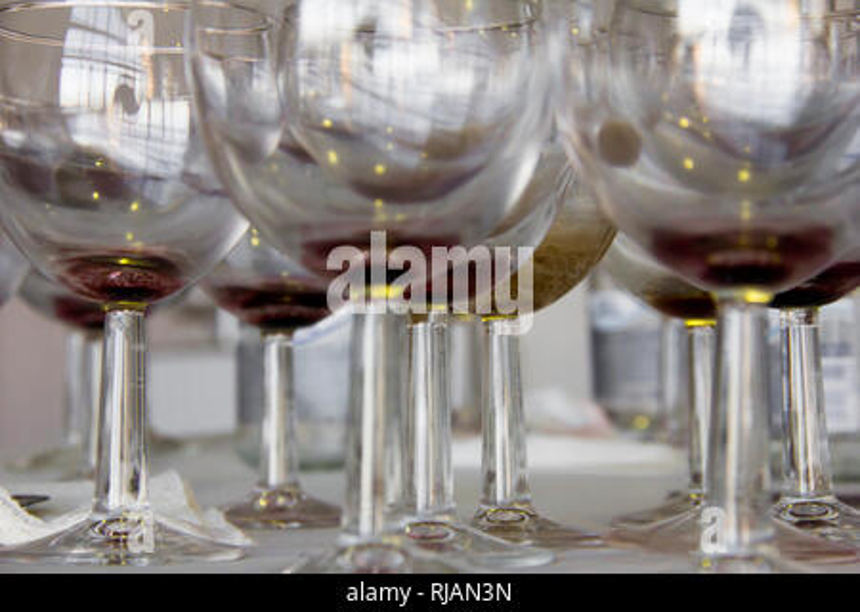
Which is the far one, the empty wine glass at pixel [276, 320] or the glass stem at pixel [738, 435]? Seen from the camera, of the empty wine glass at pixel [276, 320] and the glass stem at pixel [738, 435] the further one is the empty wine glass.
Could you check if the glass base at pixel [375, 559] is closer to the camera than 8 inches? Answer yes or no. No
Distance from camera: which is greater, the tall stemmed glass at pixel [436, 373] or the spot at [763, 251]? Between the tall stemmed glass at pixel [436, 373] and the spot at [763, 251], the object deeper in the scene is the tall stemmed glass at pixel [436, 373].
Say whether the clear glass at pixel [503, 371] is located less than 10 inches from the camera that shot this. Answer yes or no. No
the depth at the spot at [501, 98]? From the viewpoint of this photo, the spot at [501, 98] is 17.9 inches away.
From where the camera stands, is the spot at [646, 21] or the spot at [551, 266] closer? Comparing how far the spot at [646, 21] and the spot at [551, 266] are from the camera, the nearer is the spot at [646, 21].
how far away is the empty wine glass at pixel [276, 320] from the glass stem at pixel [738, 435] The distance separating the glass stem at pixel [738, 435] and the empty wine glass at pixel [276, 320] is roughly 10.5 inches.
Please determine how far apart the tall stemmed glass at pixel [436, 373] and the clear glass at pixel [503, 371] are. The Euclidean distance from the tall stemmed glass at pixel [436, 373] to the clear glass at pixel [503, 371] measures 1.9 inches.
